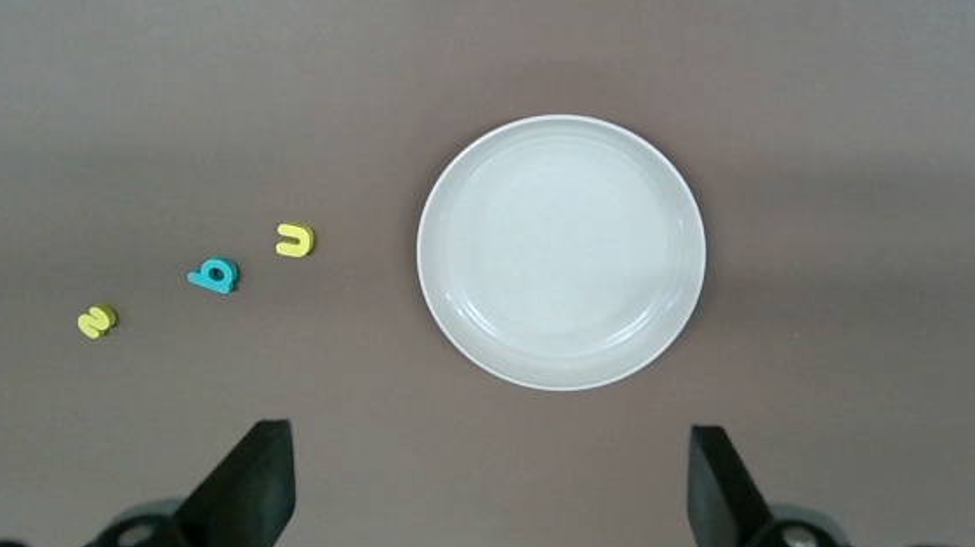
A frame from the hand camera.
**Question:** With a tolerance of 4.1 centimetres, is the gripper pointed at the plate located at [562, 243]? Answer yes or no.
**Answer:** yes

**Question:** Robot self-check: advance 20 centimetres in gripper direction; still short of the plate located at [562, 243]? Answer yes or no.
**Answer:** yes

